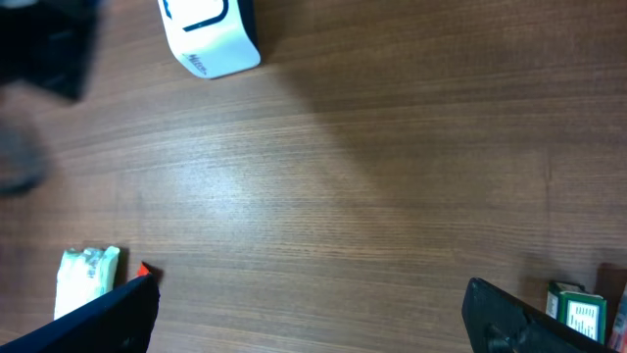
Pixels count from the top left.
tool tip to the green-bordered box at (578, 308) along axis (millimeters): 96
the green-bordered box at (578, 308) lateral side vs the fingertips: right
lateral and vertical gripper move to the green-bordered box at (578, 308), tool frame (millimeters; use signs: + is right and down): 192, 109
